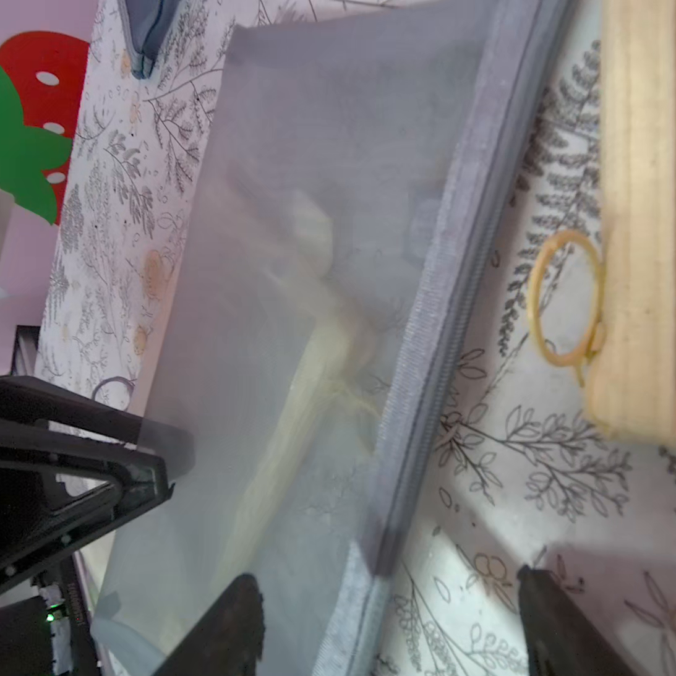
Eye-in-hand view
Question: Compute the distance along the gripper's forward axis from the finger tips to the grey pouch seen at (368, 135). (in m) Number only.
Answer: 0.082

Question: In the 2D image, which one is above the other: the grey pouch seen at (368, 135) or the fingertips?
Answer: The grey pouch seen at (368, 135).

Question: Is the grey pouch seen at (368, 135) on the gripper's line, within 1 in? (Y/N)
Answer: N.

